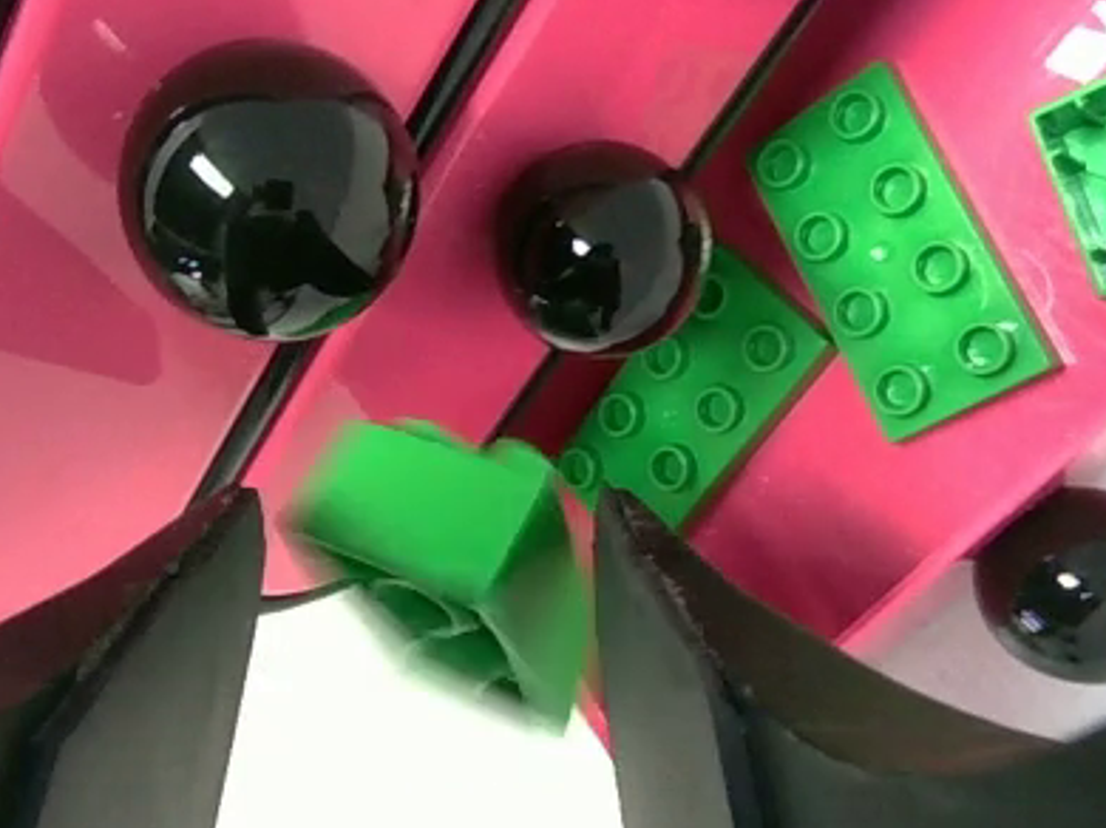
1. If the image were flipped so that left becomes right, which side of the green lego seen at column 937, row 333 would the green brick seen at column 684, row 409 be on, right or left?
Right.
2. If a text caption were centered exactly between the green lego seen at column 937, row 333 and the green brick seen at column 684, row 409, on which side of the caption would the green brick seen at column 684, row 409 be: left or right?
Left.
